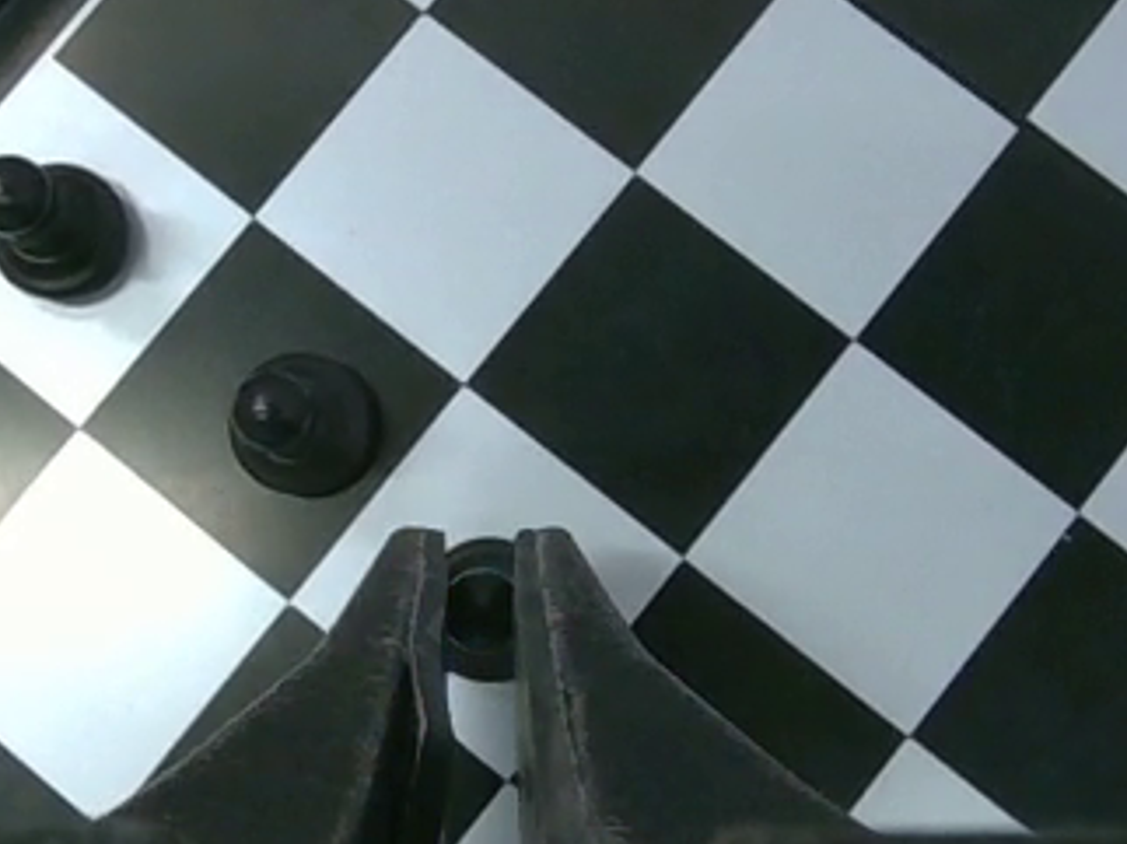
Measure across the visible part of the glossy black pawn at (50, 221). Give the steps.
Real size ≈ 1.5 cm
Opposite edges: (50, 166), (50, 299)
Size in the image = 299 − 166 = 133 px
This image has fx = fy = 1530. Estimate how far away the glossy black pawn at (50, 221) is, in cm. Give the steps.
Distance from the camera = focal length × real size ÷ size in the image = 1530 × 1.5 ÷ 133 = 17.3 cm
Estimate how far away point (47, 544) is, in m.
0.173
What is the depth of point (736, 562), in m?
0.170
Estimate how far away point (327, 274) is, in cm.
17.5
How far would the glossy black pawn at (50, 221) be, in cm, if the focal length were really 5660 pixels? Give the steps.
Distance from the camera = focal length × real size ÷ size in the image = 5660 × 1.5 ÷ 133 = 63.8 cm
